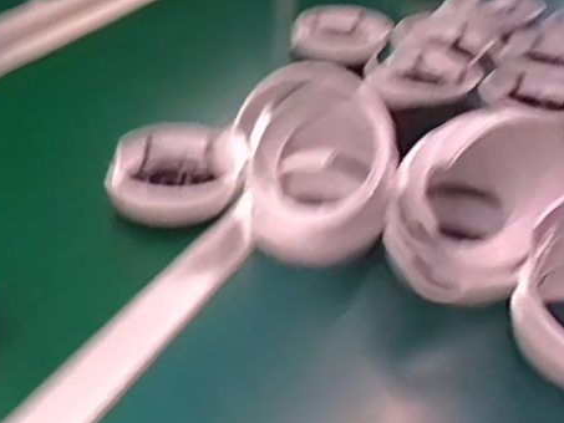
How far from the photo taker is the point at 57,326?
66.5 cm

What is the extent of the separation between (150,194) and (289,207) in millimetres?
125

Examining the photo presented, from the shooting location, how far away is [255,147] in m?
0.600

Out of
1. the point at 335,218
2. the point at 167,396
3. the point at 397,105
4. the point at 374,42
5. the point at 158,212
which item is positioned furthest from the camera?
the point at 374,42

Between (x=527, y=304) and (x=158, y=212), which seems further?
(x=158, y=212)

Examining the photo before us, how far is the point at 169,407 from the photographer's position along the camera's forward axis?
485 mm

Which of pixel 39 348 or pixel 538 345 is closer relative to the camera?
pixel 538 345

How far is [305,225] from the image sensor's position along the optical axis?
0.565 metres

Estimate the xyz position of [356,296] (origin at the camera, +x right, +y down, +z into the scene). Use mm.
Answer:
(57, 65, 559)

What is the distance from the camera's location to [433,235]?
0.531 metres

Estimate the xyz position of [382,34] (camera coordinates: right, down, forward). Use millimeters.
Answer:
(125, -221, 929)

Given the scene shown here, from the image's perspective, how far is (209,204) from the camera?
0.623 m

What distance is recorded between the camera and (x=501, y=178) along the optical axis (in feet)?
1.904

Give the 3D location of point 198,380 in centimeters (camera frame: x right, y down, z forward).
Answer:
(-5.6, 11.4, 48.3)

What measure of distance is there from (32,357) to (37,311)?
1.72 inches

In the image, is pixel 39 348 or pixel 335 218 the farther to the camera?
pixel 39 348

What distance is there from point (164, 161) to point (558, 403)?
1.255 ft

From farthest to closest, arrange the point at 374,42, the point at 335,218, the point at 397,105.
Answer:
the point at 374,42 > the point at 397,105 > the point at 335,218

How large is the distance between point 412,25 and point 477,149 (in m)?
0.356

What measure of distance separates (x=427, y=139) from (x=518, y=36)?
434mm

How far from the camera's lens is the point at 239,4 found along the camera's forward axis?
1542 millimetres

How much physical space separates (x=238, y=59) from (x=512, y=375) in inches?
46.15

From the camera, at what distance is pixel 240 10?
5.074ft
